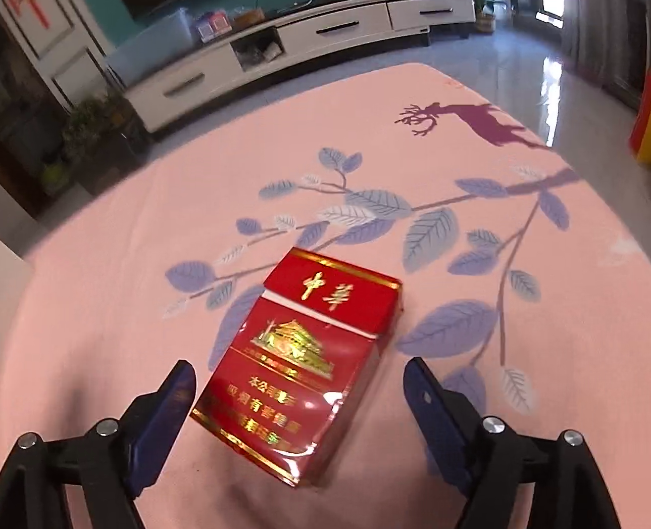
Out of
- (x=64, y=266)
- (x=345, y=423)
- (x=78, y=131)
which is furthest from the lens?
(x=78, y=131)

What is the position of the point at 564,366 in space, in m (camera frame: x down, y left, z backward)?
(0.041, -0.105, -0.100)

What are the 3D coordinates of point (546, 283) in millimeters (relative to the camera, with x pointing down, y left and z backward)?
(8, -108, -123)

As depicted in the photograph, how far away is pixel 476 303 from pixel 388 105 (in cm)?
19.6

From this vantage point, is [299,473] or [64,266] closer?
[299,473]

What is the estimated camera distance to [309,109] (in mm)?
272

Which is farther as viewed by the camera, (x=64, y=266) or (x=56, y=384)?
(x=64, y=266)

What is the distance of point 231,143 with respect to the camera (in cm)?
27.1

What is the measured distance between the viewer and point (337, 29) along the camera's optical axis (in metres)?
1.247

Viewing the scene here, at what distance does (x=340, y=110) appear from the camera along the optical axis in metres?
0.258

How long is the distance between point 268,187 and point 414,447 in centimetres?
18.4

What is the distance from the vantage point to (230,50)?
1.205 metres

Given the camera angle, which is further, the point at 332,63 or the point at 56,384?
the point at 332,63

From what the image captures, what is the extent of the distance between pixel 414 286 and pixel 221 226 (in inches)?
5.22

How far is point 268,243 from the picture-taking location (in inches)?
7.12

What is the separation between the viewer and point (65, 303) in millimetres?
210

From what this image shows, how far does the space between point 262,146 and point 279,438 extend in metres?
0.228

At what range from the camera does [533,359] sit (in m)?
0.107

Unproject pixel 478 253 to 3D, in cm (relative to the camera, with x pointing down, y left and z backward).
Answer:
(-0.6, -7.7, -14.3)

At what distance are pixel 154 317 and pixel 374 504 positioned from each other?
0.528ft

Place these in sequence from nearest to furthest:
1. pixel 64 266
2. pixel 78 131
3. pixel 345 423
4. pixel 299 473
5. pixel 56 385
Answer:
1. pixel 299 473
2. pixel 345 423
3. pixel 56 385
4. pixel 64 266
5. pixel 78 131

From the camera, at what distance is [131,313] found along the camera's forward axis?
179 millimetres

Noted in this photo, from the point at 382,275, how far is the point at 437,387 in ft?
0.168
